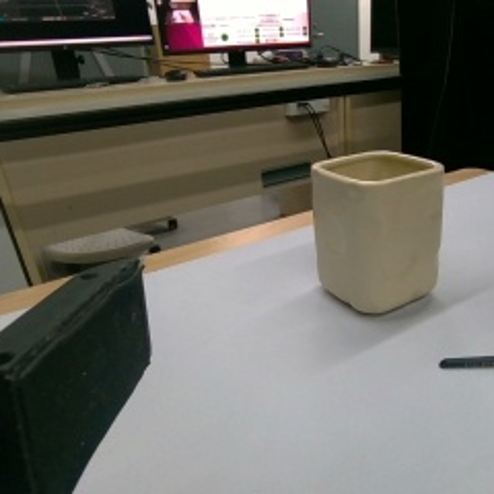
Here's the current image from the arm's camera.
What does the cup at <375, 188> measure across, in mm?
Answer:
94
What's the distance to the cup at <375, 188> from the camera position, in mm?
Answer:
296
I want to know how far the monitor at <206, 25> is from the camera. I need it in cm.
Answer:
168.7
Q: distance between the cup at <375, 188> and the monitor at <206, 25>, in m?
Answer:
1.663
